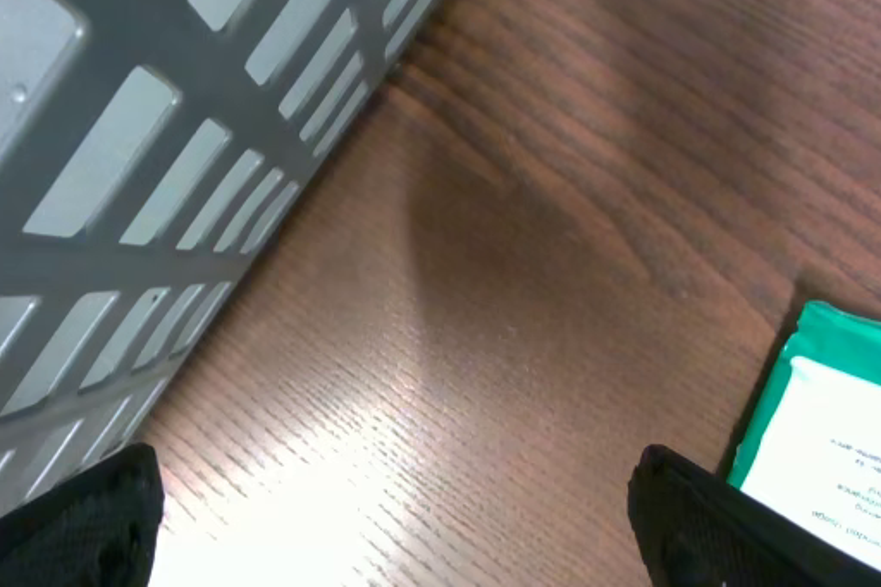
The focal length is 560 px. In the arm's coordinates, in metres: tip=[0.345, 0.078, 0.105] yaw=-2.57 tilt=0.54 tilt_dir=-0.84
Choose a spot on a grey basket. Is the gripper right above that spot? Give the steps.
Grey basket: at (69, 129)
Going straight down, the gripper lands at: (419, 391)
Error right in the picture: about -0.043 m
Error up in the picture: about 0.053 m
Picture right, in the arm's axes = (cos(yaw), sin(yaw)) = (cos(-2.57), sin(-2.57)) = (-0.841, -0.541)
Picture up, in the arm's axes = (-sin(yaw), cos(yaw)) = (0.541, -0.841)
Move = error right * picture right + error up * picture up = -0.043 * (-0.841, -0.541) + 0.053 * (0.541, -0.841) = (0.065, -0.021) m
New position = tip + move = (0.345, 0.078) + (0.065, -0.021) = (0.410, 0.057) m
Distance to move = sqrt(0.065^2 + (-0.021)^2) = 0.068 m
Lined up (within 0.02 m)? 0.068 >= 0.02, so no
